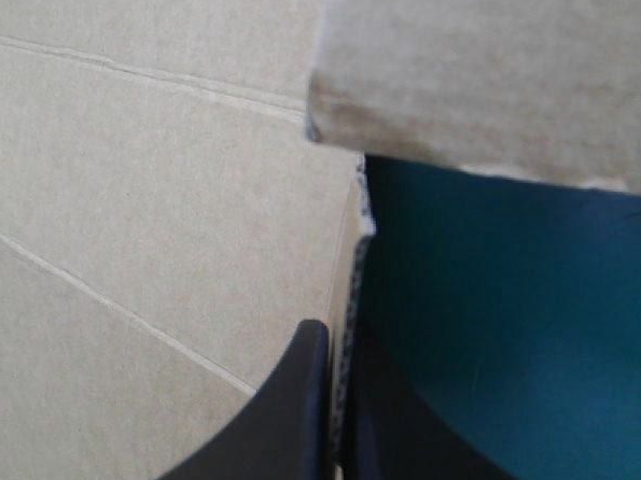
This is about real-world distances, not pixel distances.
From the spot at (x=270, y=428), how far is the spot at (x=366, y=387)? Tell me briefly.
My estimate is 1.9 centimeters.
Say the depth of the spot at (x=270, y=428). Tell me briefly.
Roughly 7.8 centimeters.
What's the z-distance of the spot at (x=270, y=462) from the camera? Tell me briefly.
That's 6.9 centimeters.
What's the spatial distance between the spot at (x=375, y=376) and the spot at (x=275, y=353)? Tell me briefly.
It comes to 11.1 centimeters.
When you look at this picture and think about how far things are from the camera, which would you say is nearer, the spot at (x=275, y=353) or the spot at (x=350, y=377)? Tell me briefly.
That would be the spot at (x=350, y=377).
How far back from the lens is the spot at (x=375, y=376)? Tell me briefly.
Somewhere near 9.3 centimeters.
